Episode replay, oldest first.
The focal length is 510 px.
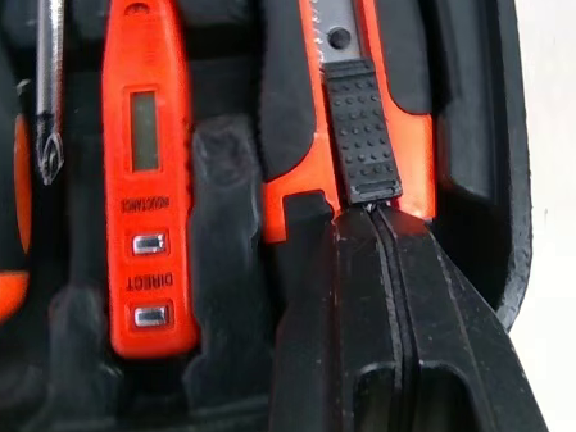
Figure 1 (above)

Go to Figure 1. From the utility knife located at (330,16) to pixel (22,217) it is 7.3cm.
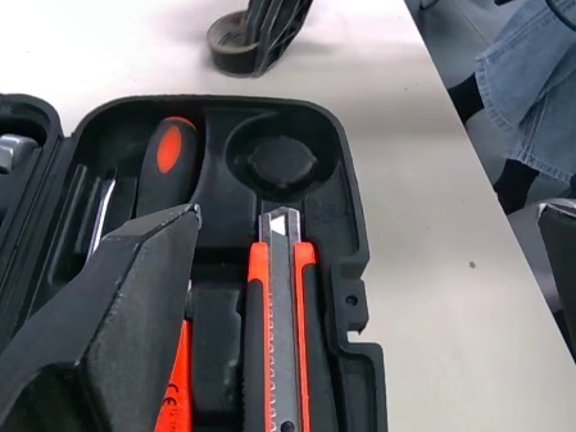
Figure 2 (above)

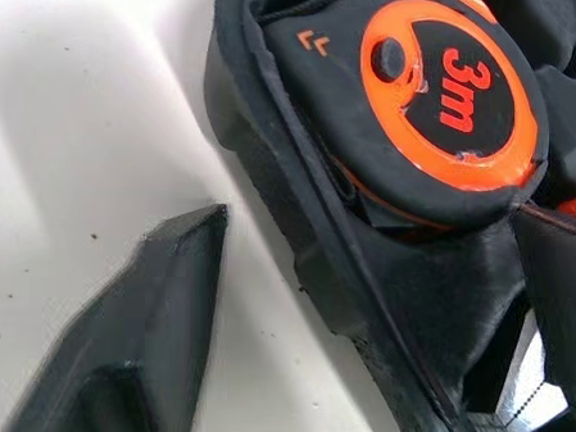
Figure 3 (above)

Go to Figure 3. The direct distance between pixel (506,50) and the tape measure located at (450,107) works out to 2.5cm.
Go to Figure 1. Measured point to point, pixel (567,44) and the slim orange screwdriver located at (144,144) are 9.8cm apart.
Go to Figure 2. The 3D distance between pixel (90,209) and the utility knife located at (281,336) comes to 10.7cm.
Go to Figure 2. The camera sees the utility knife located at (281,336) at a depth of 19.2cm.
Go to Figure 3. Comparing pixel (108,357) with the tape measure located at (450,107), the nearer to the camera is pixel (108,357).
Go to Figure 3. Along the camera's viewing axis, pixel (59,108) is 10.5cm out.
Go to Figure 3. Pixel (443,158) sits 9.9cm from the camera.
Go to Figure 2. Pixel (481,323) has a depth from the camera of 22.2cm.
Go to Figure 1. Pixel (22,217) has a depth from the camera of 10.2cm.
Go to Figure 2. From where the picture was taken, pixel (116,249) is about 7.7cm away.
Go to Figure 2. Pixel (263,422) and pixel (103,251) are 11.9cm apart.
